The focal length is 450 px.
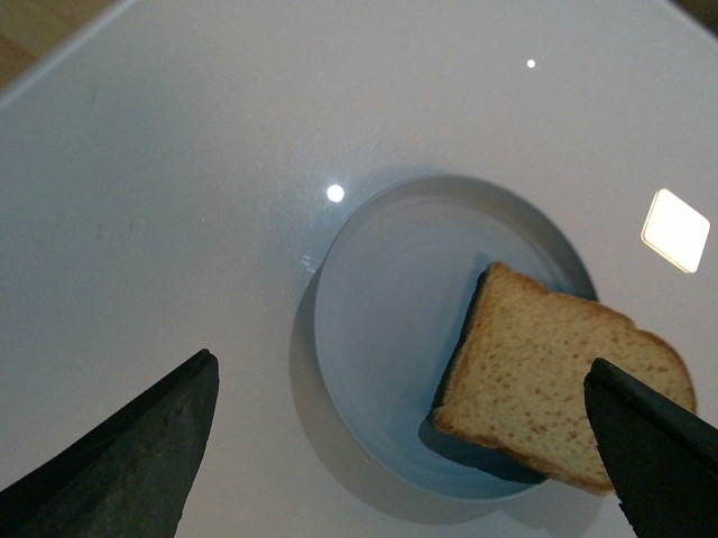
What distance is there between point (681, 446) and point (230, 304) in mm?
235

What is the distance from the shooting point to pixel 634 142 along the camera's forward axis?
1.317 feet

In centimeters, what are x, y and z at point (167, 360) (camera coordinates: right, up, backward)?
(-10.8, -4.8, -25.2)

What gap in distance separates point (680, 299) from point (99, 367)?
0.42 metres

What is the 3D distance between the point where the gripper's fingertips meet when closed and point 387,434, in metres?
0.18

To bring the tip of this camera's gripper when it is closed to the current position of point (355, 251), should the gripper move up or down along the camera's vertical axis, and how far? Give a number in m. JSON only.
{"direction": "up", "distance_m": 0.036}

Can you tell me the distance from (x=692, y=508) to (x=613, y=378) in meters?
0.03

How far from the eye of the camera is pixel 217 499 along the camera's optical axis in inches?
9.37

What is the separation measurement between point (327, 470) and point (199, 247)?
152mm

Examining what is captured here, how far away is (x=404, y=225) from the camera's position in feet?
0.98

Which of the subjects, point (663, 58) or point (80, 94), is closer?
point (80, 94)

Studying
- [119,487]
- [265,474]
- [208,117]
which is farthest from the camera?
[208,117]

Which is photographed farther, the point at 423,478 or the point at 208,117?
the point at 208,117

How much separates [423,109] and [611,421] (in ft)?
0.99

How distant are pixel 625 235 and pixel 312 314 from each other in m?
0.27

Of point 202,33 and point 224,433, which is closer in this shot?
point 224,433

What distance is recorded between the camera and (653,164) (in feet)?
1.31

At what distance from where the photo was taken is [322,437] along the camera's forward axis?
25.9cm

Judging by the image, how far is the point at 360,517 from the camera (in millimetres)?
252

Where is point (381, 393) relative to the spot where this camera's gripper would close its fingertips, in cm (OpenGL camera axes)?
(0.5, -5.0, -16.7)

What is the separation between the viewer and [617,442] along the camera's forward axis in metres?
0.09

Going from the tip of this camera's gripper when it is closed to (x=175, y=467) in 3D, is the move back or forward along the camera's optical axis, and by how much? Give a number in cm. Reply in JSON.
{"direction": "back", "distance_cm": 2.0}

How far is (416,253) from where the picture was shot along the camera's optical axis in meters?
0.30

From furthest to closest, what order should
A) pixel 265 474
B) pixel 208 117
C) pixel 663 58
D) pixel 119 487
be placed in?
pixel 663 58 → pixel 208 117 → pixel 265 474 → pixel 119 487

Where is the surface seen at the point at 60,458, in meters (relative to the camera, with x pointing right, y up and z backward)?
(-0.044, -0.027, -0.066)

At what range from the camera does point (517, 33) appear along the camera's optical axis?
0.40 m

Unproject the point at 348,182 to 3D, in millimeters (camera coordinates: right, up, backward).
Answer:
(-7, 64, -311)
